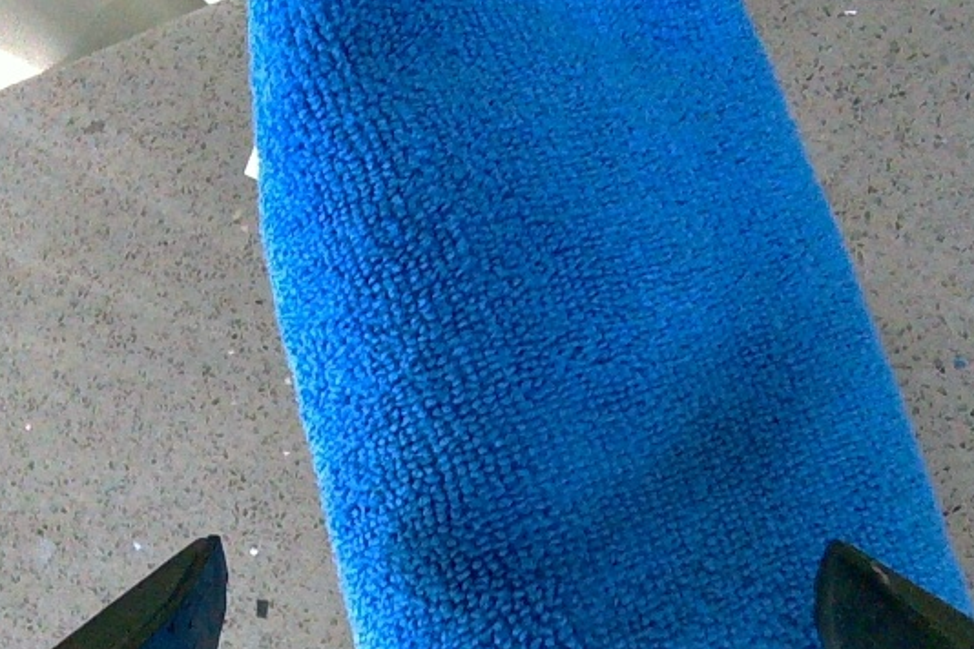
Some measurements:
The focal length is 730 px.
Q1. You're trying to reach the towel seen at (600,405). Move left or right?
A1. Right, no doubt.

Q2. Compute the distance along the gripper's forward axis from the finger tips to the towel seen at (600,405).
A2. Roughly 1.0in ahead of the tips.

